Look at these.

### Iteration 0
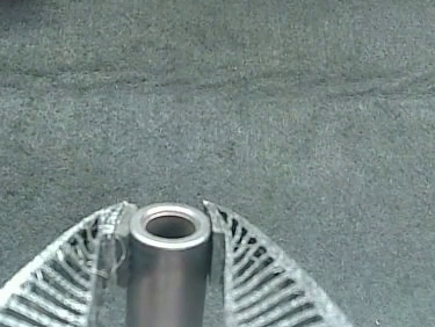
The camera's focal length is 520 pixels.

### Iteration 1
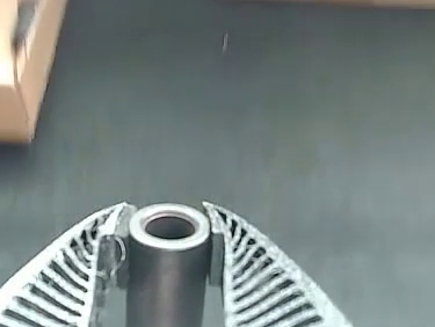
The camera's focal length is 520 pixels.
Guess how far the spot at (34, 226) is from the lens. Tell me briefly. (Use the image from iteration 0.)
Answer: Its depth is about 202 mm.
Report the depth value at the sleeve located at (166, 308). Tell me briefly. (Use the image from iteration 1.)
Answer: The sleeve located at (166, 308) sits about 121 mm away.
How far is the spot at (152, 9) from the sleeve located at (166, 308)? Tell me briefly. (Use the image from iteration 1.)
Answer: About 257 mm.
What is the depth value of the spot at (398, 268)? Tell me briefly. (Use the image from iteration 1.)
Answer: Depth: 238 mm.
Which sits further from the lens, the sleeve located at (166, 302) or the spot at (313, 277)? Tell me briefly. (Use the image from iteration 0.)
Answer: The spot at (313, 277) is further.
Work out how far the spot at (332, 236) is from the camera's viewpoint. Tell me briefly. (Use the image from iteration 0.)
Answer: The depth is 211 mm.
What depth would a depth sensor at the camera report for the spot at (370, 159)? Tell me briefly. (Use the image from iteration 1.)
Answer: Roughly 277 mm from the viewpoint.
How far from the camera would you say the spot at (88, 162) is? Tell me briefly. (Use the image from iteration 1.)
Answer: That's 256 mm.
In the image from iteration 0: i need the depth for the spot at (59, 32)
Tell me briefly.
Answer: It's roughly 236 mm from the lens.
